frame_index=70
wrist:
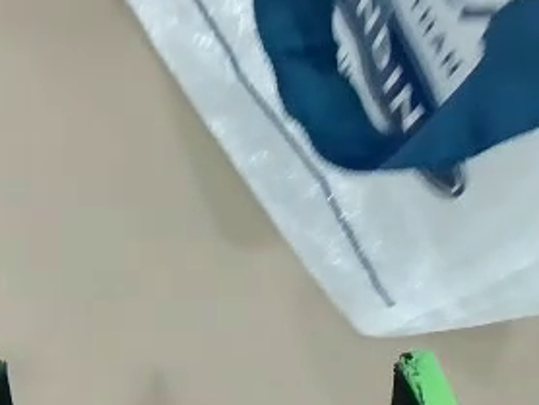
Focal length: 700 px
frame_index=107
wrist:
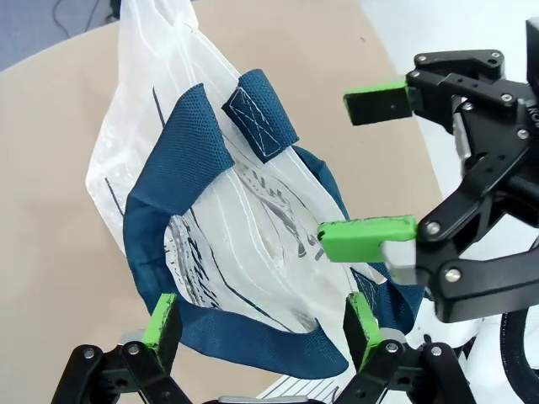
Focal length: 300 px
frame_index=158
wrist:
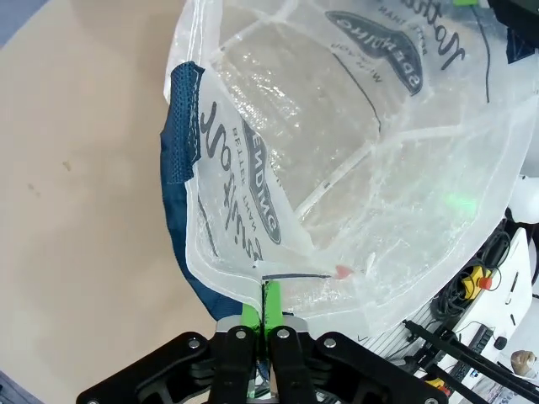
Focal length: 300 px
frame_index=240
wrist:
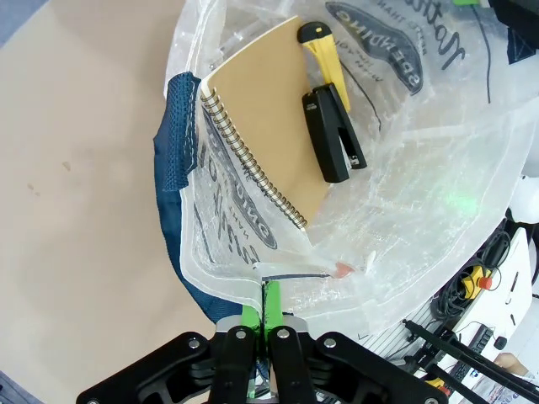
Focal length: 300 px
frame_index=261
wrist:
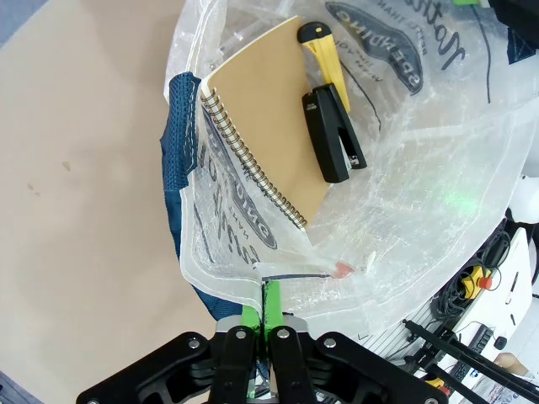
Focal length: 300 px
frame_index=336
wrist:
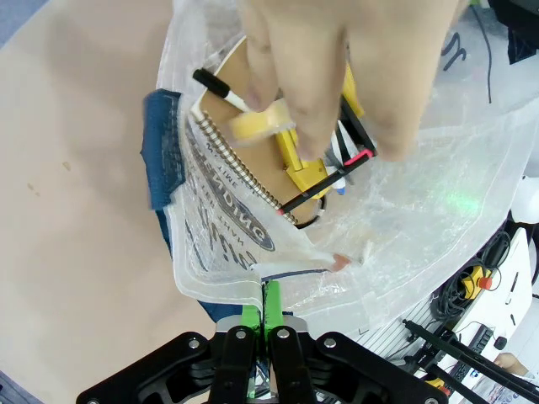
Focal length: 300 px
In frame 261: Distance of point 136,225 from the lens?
34.7 cm
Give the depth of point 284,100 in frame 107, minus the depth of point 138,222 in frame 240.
12.8 cm
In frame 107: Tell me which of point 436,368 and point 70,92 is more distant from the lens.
point 70,92
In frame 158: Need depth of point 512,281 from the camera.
83.6 cm
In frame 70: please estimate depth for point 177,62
37.0 cm
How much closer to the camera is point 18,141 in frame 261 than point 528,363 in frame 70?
13.1 cm
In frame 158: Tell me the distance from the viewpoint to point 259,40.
33.1 cm
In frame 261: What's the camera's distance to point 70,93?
28.1 cm
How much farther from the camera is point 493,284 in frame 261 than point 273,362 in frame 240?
69.1 cm
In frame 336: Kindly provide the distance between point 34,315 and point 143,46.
38.8 cm
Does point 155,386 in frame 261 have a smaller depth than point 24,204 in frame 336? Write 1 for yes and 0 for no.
1
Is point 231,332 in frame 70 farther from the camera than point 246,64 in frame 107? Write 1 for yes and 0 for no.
0
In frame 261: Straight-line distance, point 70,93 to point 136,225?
18.6 cm
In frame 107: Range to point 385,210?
59.4 cm
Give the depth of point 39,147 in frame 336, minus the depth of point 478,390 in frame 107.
-19.5 cm
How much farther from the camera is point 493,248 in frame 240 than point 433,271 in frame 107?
72.8 cm
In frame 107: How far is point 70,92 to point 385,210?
58.7 cm
